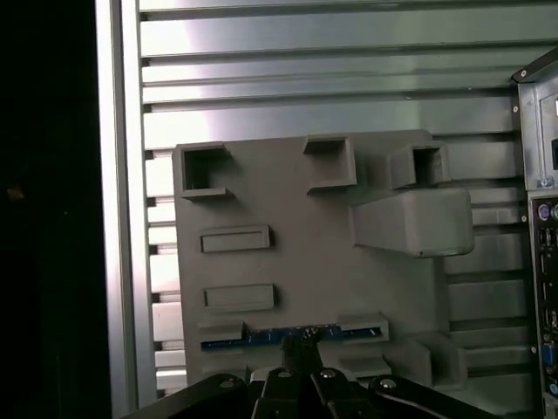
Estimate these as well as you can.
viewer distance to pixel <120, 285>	28 cm
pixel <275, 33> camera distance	29 cm
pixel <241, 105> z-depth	29 cm
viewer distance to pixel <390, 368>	26 cm
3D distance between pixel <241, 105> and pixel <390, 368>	24 cm
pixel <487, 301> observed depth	29 cm
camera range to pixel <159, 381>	28 cm
